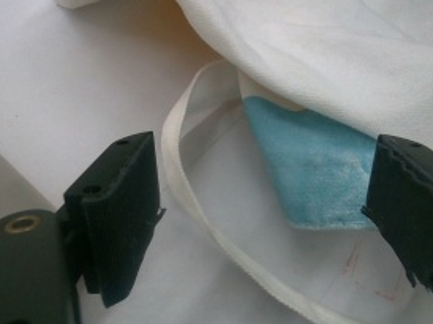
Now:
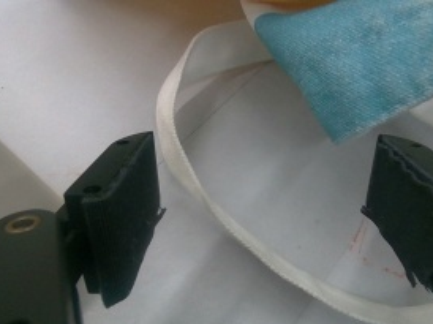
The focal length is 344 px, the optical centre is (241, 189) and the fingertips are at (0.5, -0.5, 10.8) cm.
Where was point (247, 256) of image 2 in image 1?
[246, 280]
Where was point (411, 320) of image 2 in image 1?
out of view
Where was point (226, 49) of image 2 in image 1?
[227, 82]
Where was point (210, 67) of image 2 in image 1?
[213, 98]
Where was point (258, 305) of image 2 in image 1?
out of view
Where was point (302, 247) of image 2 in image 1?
[298, 271]
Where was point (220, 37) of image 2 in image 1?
[221, 72]
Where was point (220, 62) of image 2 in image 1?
[221, 94]
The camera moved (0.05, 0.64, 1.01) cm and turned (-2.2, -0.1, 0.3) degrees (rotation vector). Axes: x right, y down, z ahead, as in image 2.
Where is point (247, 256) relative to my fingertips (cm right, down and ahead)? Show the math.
In image 1: (246, 280)
Lens distortion: small
Corrected for the turn = (246, 280) rotated by (2.2, 0.1, -0.3) degrees = (247, 266)
Disparity in y = 266 - 256 = 10 px
Pixels from centre = 266 - 189 = 77 px
Depth = (focal length * move down - pixels from centre * move ahead) / disparity = (344 * 0.64 - 77 * 1.01) / 10 = (220.16 - 77.77) / 10 = 142.39 / 10 = 14.2 cm
Right of the camera = (x - centre x) * depth / focal length = (247 - 241) * 14.2 / 344 = 0.2 cm
Down from the camera = (y - centre y) * depth / focal length = (256 - 189) * 14.2 / 344 = 2.8 cm
Offset = (right, down, depth) - fingertips = (0.2, 2.8, 14.2) - (0.5, -0.5, 10.8) = (-0.3, 3.3, 3.4) cm
Between the fingers? no
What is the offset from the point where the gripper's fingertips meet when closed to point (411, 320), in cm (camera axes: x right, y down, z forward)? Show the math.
In image 1: out of view, so can't triangulate
Depth by eye ≈ 13.0 cm
Right of the camera = (x - centre x) * depth / focal length = (411 - 241) * 13.0 / 344 = 6.4 cm
Down from the camera = (y - centre y) * depth / focal length = (320 - 189) * 13.0 / 344 = 5.0 cm
Offset = (right, down, depth) - fingertips = (6.4, 5.0, 13.0) - (0.5, -0.5, 10.8) = (5.9, 5.5, 2.2) cm
Between the fingers? no
